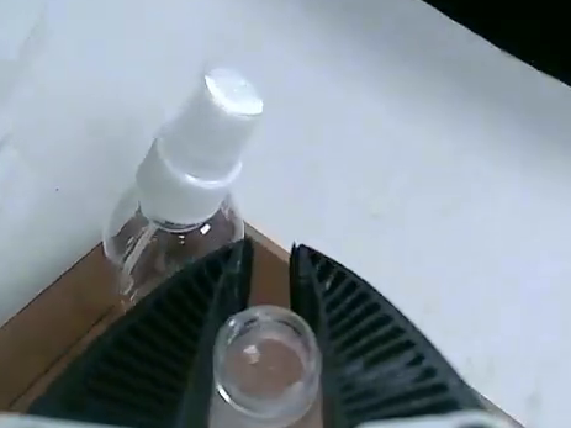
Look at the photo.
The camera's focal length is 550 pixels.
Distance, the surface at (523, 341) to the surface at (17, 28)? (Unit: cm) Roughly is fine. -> Estimated: 34 cm.
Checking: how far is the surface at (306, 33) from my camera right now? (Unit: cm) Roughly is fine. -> The camera is 39 cm from the surface at (306, 33).
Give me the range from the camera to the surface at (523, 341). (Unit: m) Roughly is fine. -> Depth: 0.28 m.
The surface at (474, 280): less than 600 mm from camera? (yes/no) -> Yes
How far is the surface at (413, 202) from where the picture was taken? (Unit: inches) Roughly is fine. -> 12 in or so.
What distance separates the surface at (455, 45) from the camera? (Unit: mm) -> I'd say 410 mm.
